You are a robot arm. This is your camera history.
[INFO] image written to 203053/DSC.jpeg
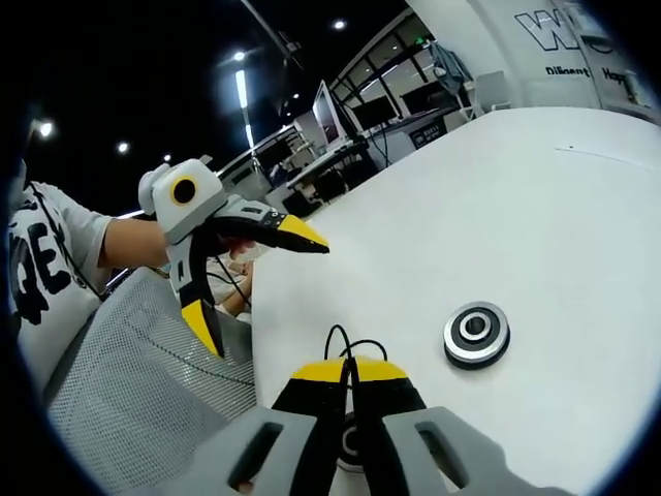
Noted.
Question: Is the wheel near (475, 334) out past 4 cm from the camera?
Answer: Yes

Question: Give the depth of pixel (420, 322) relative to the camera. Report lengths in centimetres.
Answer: 15

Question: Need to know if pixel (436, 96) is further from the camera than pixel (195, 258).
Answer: Yes

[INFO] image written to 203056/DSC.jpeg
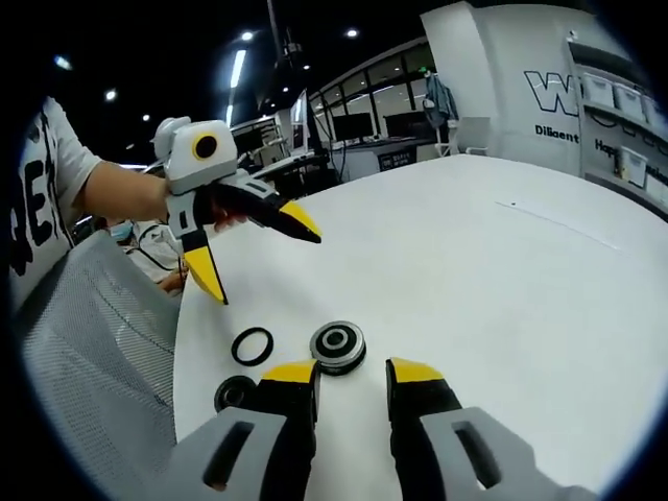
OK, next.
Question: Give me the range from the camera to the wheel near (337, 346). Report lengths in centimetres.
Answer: 15

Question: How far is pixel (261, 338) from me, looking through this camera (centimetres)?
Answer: 20

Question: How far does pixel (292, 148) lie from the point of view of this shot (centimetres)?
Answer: 84

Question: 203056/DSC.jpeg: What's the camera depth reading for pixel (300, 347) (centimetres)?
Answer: 18

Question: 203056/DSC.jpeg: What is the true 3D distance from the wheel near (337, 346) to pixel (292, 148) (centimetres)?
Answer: 89

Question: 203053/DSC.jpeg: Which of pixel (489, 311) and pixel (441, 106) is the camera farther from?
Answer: pixel (441, 106)

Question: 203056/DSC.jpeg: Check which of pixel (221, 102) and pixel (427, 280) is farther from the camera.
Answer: pixel (221, 102)

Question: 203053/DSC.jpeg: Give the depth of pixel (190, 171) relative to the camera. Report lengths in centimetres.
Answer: 16

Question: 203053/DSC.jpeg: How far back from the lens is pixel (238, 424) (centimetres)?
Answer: 4

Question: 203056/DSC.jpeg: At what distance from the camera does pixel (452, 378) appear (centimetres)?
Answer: 12

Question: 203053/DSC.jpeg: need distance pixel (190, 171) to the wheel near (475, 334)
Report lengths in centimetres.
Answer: 25

